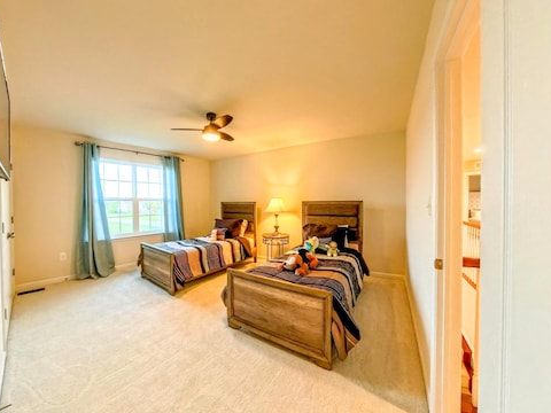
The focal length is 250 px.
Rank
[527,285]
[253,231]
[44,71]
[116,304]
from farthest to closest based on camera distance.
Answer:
1. [253,231]
2. [116,304]
3. [44,71]
4. [527,285]

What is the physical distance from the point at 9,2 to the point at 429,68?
250cm

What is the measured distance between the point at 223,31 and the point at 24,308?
362cm

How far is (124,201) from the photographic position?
444 centimetres

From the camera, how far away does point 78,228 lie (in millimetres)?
3788

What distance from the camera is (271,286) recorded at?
217 centimetres

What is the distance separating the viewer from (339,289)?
2160 mm

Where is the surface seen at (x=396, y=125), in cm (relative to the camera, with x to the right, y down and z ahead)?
(171, -116, 363)

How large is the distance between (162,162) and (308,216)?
3.14m

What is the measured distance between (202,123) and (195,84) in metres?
1.04

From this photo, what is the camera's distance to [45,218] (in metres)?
3.47

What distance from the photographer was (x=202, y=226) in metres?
5.84

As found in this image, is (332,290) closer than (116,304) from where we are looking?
Yes

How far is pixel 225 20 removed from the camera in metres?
1.50

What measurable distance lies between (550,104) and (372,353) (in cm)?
217

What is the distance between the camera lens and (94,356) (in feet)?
6.32

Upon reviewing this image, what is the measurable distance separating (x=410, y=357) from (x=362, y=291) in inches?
53.6

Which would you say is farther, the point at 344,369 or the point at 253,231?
the point at 253,231

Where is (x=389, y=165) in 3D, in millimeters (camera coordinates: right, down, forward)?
(1766, -637, 3966)

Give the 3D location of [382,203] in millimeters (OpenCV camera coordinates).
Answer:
(1691, -46, 4038)

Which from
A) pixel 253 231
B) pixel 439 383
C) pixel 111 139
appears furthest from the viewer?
pixel 253 231

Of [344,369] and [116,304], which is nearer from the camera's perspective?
[344,369]

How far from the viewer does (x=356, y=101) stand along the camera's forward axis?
9.04 feet
